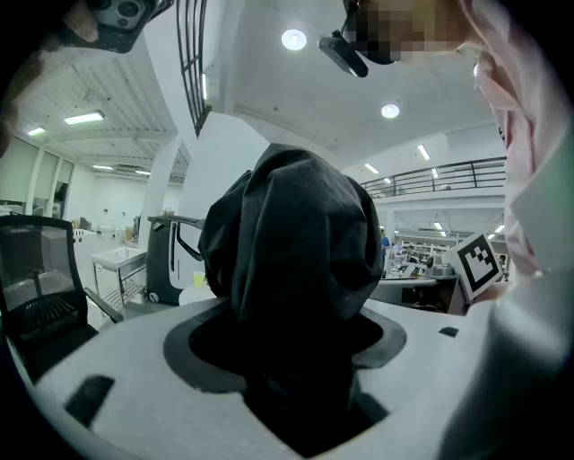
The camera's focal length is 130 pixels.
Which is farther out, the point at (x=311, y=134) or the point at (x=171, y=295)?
the point at (x=311, y=134)
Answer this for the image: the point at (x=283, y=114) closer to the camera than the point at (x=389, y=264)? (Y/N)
N
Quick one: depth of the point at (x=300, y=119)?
4.80 meters
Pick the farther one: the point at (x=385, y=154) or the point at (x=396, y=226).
the point at (x=385, y=154)
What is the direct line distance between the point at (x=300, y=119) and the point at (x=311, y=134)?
1.06 meters
